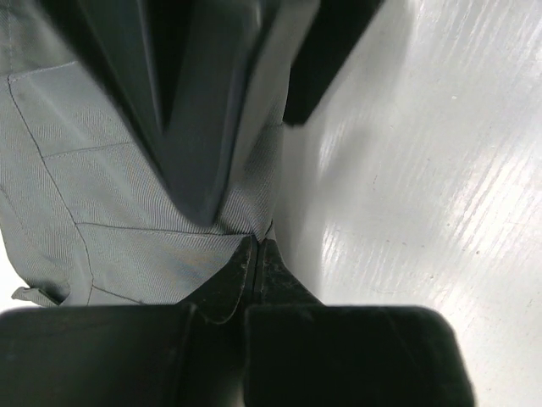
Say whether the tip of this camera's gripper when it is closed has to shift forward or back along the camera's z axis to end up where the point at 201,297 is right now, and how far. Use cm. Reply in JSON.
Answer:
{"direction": "back", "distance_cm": 6.7}

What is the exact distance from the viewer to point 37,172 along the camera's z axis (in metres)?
0.232

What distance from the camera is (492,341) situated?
0.174 metres

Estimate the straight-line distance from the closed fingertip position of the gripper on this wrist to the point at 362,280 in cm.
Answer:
7.3

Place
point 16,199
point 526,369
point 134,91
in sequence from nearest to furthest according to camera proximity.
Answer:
point 134,91, point 526,369, point 16,199

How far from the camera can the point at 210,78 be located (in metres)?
0.070

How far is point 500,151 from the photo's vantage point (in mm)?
149

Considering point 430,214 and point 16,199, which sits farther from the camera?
point 16,199

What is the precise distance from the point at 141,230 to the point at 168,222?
24mm

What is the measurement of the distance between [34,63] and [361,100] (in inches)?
7.79

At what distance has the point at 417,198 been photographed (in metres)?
0.167

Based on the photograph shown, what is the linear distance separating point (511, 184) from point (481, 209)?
1.7cm

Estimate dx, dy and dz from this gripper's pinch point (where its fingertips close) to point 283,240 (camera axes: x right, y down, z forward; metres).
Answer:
(0.012, 0.003, 0.049)

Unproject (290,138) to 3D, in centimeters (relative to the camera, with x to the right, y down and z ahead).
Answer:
(0.9, -3.8, 18.1)

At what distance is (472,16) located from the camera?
0.140 metres

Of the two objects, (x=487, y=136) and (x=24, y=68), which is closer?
(x=487, y=136)

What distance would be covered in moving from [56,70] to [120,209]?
0.094 metres

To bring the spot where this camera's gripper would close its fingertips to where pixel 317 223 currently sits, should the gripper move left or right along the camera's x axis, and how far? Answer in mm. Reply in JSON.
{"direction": "right", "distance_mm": 31}

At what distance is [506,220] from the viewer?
0.156 meters

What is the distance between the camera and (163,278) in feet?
0.769

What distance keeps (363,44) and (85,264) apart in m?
0.239

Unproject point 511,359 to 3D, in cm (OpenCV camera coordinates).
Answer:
(12.5, 8.0, 17.3)

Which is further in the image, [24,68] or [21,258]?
[21,258]

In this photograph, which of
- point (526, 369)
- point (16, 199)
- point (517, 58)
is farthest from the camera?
point (16, 199)

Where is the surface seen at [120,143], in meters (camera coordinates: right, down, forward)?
(-0.098, -0.041, 0.211)

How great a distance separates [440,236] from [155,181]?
17.0cm

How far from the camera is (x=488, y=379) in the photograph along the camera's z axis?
0.590 feet
